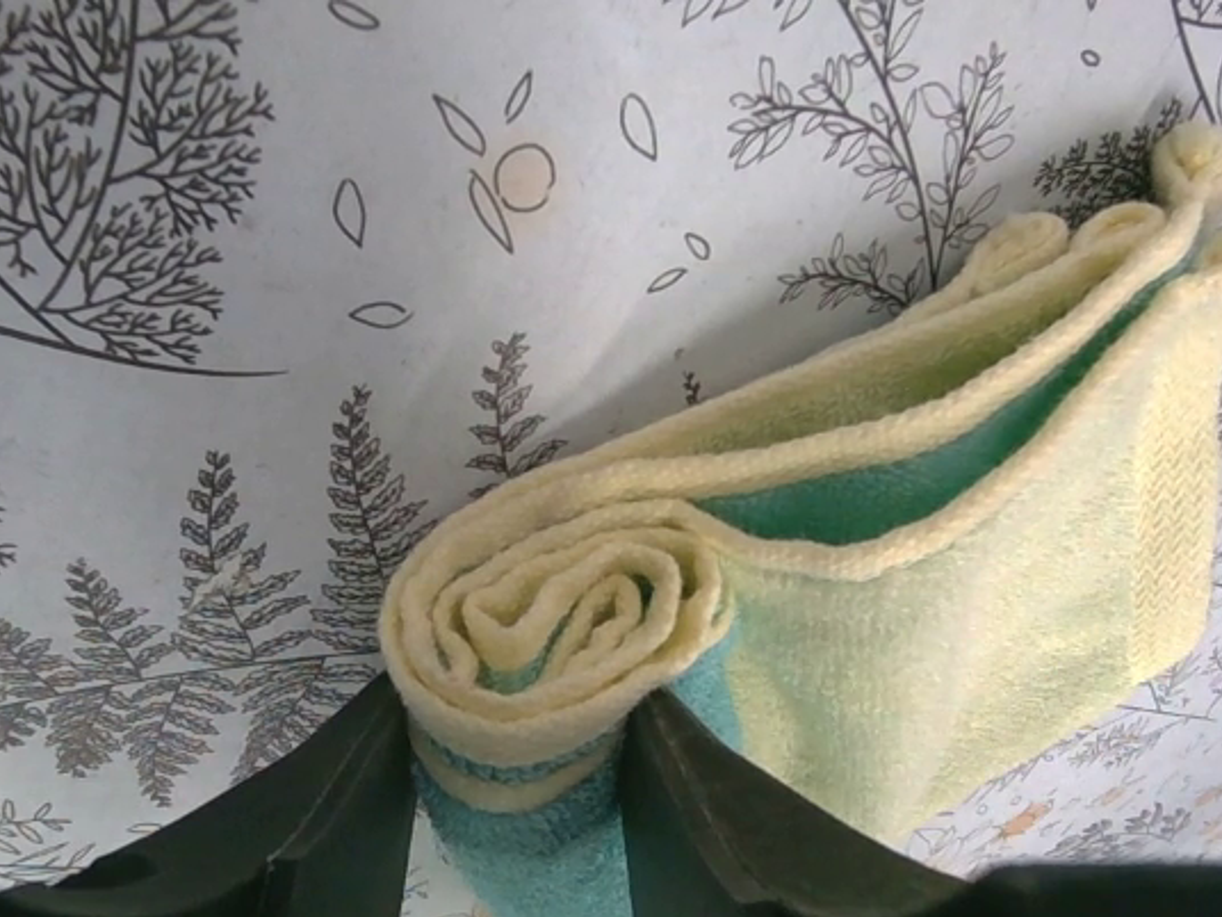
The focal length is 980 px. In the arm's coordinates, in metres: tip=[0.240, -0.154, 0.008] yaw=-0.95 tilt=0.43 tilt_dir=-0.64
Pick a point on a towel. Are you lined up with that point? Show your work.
Towel: at (888, 553)
Where the gripper would land: (516, 685)
Error right in the image ~ 0.049 m
Error up in the image ~ 0.024 m
Image right, in the arm's axes = (cos(yaw), sin(yaw)) = (cos(-0.95), sin(-0.95)) = (0.582, -0.813)
Image up, in the arm's axes = (-sin(yaw), cos(yaw)) = (0.813, 0.582)
Move = error right * image right + error up * image up = 0.049 * (0.582, -0.813) + 0.024 * (0.813, 0.582) = (0.048, -0.026) m
Target = tip + move = (0.240, -0.154) + (0.048, -0.026) = (0.288, -0.180) m
Distance to move = sqrt(0.048**2 + (-0.026)**2) = 0.055 m
Lined up (within 0.02 m)? 0.055 >= 0.02, so no
